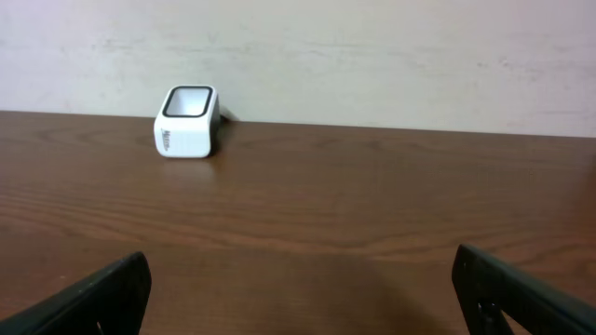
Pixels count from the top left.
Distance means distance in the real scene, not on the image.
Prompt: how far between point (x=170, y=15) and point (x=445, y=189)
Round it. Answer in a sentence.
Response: The real-world distance between point (x=170, y=15) and point (x=445, y=189) is approximately 53 centimetres.

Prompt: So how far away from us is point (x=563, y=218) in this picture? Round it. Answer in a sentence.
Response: From where the picture was taken, point (x=563, y=218) is about 36 centimetres away.

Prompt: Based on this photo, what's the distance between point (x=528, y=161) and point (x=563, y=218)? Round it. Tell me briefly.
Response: The distance separating point (x=528, y=161) and point (x=563, y=218) is roughly 14 centimetres.

